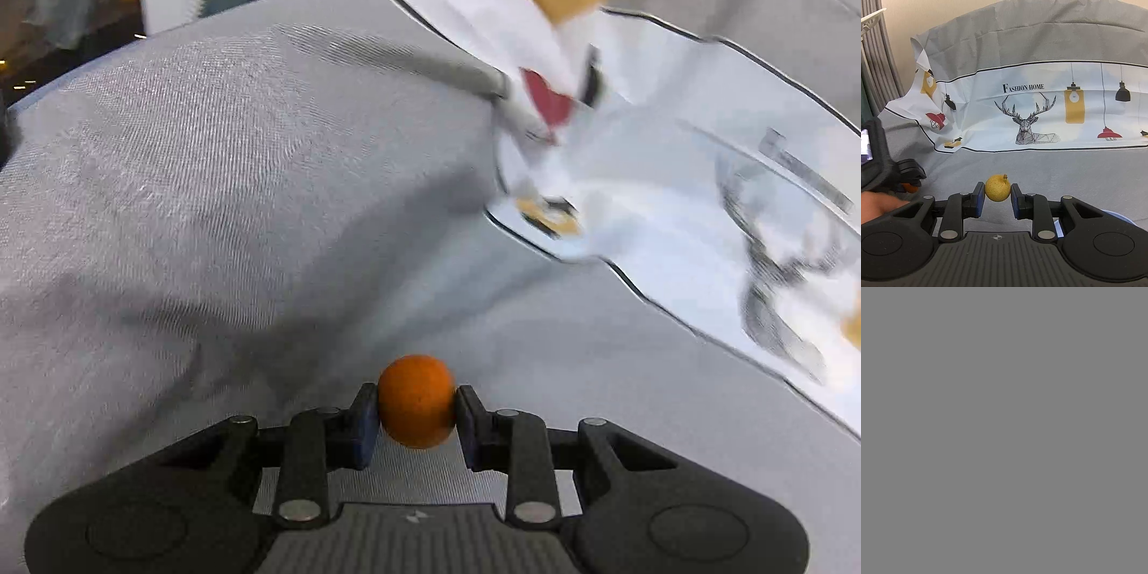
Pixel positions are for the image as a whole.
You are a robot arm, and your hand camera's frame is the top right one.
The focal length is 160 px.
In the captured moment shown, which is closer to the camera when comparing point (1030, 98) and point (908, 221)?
point (908, 221)

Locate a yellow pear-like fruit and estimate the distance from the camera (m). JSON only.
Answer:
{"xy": [997, 188], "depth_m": 0.130}

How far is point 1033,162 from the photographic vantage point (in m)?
0.391

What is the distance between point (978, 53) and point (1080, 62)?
12.75 inches

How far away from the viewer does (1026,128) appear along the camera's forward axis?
51.4 centimetres

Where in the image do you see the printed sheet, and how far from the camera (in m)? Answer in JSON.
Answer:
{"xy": [1043, 110], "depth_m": 0.505}

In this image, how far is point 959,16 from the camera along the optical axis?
451mm

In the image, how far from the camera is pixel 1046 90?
487mm

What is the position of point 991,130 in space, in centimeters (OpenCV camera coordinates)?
(-4.2, -4.1, 53.4)

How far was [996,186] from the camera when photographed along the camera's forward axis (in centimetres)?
13.0

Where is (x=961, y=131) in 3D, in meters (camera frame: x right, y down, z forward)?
(-0.155, -0.044, 0.588)

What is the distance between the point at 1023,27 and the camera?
41.5 centimetres

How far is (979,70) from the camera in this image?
1.628 ft

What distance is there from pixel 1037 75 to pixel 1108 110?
0.819 ft

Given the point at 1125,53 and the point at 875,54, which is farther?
the point at 875,54

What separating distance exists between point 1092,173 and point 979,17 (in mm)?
570

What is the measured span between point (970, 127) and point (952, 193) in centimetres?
28.8

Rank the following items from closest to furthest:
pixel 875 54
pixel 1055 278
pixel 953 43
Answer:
pixel 1055 278 → pixel 953 43 → pixel 875 54

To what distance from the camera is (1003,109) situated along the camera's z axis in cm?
54.2
